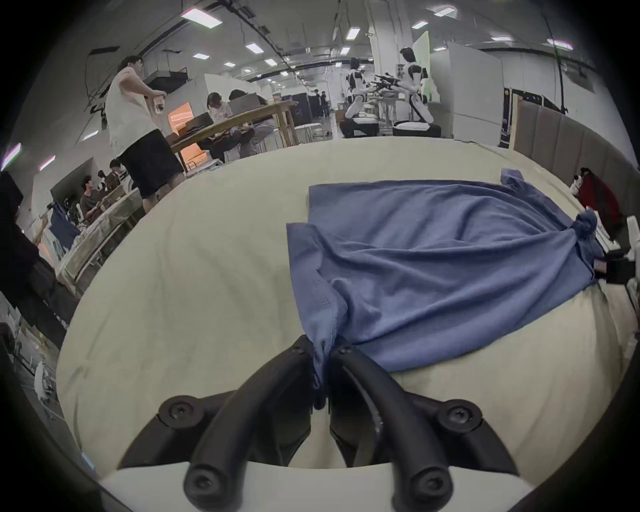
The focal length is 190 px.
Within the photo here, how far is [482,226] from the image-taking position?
0.641ft

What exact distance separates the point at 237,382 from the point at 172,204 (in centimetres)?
70.7

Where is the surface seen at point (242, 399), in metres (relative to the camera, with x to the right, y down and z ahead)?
(-0.029, 0.053, 0.054)

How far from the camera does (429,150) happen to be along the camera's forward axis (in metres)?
0.52

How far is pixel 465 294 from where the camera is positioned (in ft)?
0.43

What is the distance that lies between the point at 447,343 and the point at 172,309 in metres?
0.31

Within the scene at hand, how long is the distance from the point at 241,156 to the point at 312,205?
2.67 meters

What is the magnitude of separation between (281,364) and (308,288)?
77mm

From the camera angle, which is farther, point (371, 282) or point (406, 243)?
point (406, 243)

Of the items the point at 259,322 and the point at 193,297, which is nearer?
the point at 259,322

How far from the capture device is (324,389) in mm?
88

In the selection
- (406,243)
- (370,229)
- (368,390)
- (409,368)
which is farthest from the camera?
(370,229)

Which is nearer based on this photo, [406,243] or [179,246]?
[406,243]

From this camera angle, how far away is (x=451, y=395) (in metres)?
0.10

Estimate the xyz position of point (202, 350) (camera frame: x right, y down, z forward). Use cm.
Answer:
(-12.3, 9.8, 15.7)

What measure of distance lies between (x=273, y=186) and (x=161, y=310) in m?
0.35

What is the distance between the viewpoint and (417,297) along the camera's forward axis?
0.486 ft

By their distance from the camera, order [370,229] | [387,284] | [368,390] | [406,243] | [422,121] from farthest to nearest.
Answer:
[422,121]
[370,229]
[406,243]
[387,284]
[368,390]

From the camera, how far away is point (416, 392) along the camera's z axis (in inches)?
4.15

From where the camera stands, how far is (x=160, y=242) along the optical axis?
352 millimetres

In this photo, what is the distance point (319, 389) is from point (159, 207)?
89.6cm

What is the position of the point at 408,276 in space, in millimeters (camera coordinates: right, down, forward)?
(79, 18, 158)

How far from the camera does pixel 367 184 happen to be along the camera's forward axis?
12.58 inches
